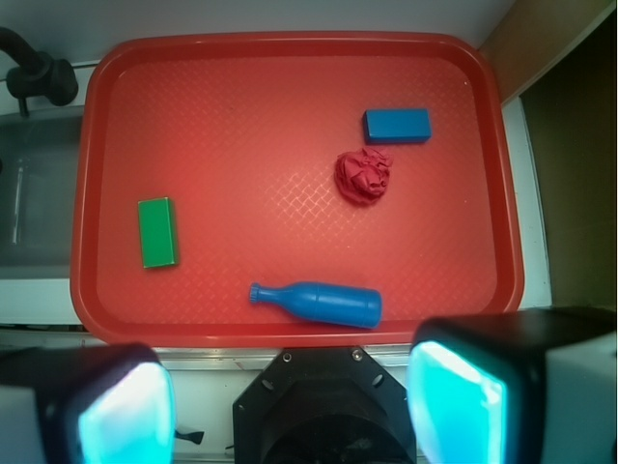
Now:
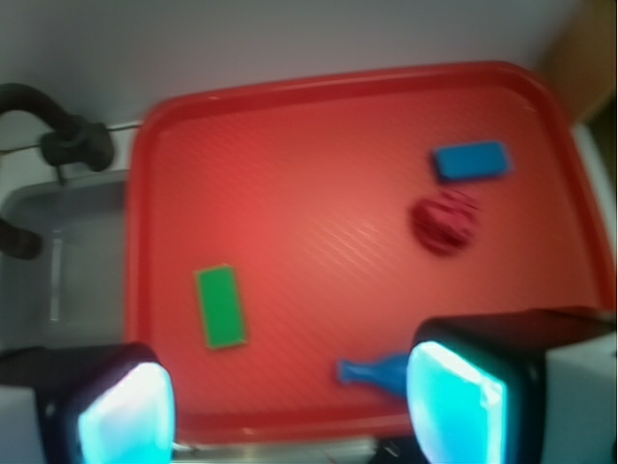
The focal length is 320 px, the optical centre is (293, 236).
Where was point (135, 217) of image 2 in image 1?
[88, 148]
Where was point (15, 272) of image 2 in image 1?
out of view
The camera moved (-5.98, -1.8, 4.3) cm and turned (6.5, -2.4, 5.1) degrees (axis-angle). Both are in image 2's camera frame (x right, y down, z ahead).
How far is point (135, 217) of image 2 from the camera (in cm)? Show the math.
Same point in image 1: (88, 148)
Lens distortion: too large to triangulate
Estimated depth ≈ 31.2 cm
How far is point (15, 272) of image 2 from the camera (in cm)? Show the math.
Same point in image 1: out of view, so can't triangulate
Estimated depth ≈ 33.0 cm
